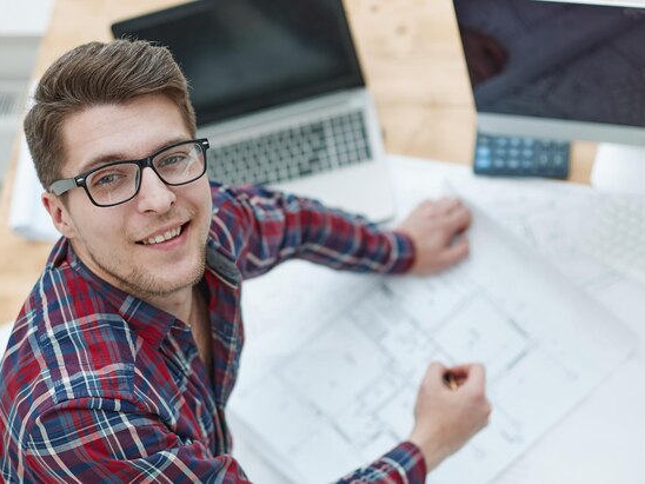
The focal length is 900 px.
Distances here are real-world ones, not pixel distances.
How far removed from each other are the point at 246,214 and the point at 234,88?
10.3 inches

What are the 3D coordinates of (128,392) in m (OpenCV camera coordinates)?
(-0.20, 0.15, 0.91)

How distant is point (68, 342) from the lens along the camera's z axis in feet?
3.03

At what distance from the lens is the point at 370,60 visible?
1.44 m

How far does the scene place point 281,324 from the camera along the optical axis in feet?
4.20

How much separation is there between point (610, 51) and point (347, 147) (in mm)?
456

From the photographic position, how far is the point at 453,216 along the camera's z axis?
127cm

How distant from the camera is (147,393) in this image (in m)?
0.94

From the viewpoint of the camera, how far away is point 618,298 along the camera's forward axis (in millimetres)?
1191

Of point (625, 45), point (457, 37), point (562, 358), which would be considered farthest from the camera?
point (457, 37)

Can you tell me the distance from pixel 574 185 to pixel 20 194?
835 millimetres

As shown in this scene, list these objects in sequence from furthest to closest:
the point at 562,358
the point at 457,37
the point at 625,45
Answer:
the point at 457,37, the point at 562,358, the point at 625,45

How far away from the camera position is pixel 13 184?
146 cm

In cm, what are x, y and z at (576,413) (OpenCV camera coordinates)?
(32, 22, 114)

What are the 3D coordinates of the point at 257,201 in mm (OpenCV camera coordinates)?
(-86, -53, 1185)

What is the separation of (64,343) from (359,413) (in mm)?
432

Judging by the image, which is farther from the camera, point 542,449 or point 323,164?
point 323,164

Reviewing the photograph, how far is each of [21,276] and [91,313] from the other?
0.49 m

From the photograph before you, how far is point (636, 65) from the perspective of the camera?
102 cm

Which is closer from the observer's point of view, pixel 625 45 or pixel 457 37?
pixel 625 45

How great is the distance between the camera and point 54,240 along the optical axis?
140 cm

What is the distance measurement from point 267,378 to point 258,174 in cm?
32
